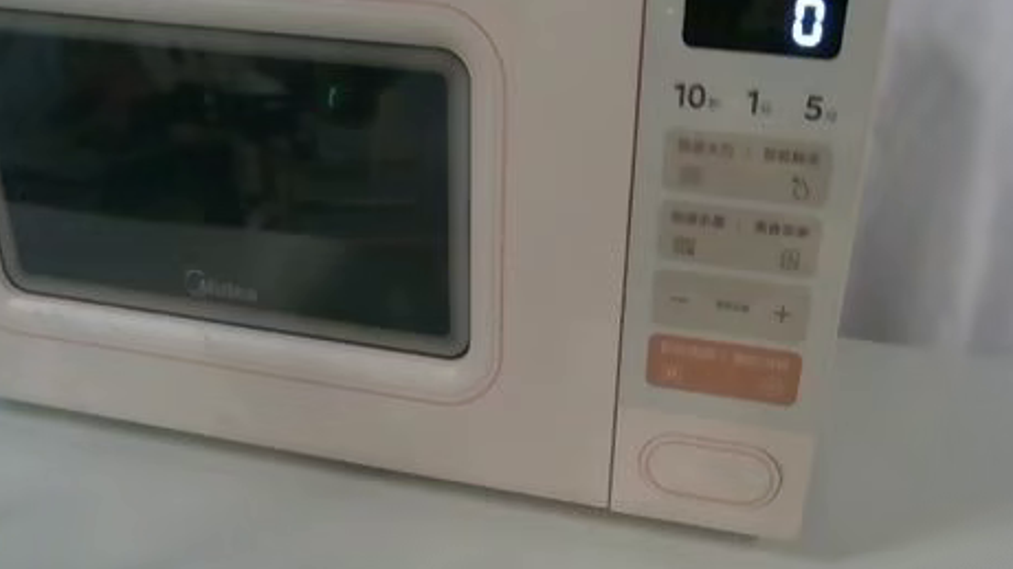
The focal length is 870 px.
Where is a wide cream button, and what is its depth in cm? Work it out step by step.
Pixel: (713, 471)
Edges: (639, 460), (781, 480)
Size in pixels = sqrt((781 - 639)^2 + (480 - 460)^2) = 143 px
True size: about 5.8 cm
Distance from the camera = focal length * true size / size in pixels = 870 * 5.8 / 143 = 35.3 cm
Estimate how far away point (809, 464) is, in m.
0.346
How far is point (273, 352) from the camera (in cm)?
37.7
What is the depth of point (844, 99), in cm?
29.1
